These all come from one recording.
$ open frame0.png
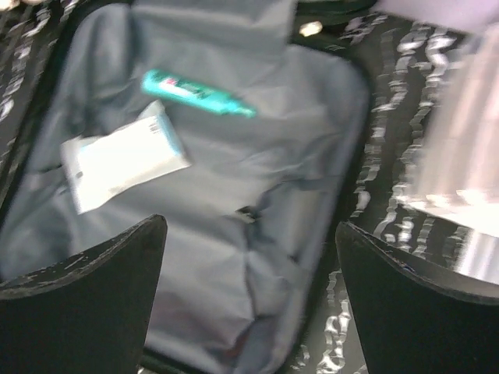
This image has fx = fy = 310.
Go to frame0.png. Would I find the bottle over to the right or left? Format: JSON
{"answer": "left"}
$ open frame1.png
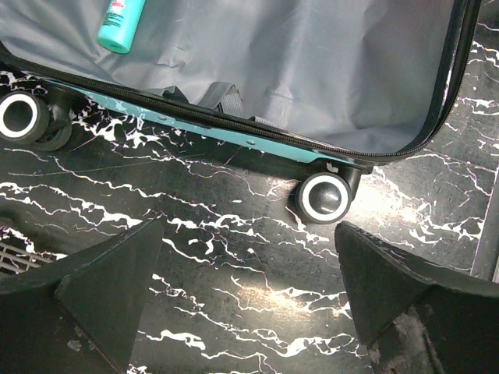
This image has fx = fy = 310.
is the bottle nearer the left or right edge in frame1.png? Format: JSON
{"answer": "left"}
